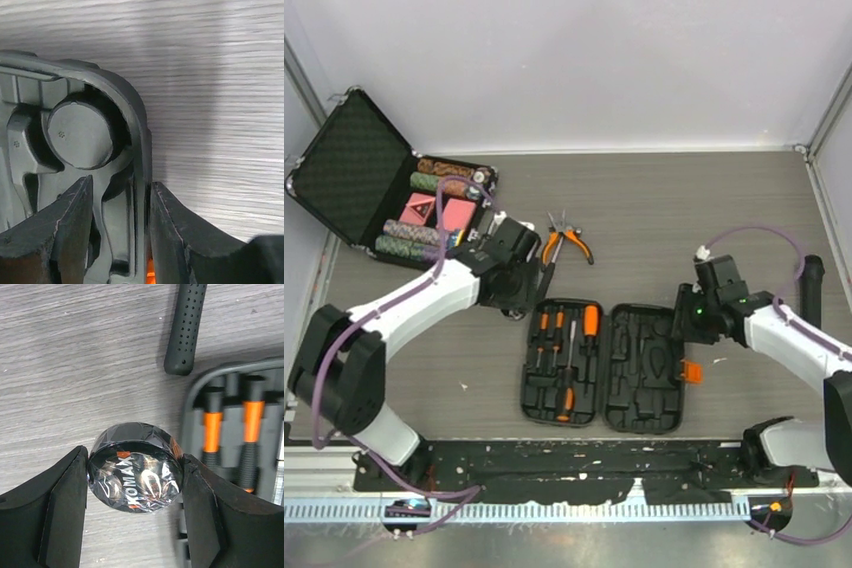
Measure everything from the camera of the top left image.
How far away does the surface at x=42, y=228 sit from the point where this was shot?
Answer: It's roughly 84 mm from the lens.
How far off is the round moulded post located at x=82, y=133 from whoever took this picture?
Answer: About 140 mm from the camera.
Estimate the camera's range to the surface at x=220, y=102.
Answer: The depth is 146 mm.
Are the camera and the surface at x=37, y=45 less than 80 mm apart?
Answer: No
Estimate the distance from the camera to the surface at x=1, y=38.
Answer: The surface at x=1, y=38 sits about 164 mm away.
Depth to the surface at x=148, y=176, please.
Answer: Looks like 149 mm.
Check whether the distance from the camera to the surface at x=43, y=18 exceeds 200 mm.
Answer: No
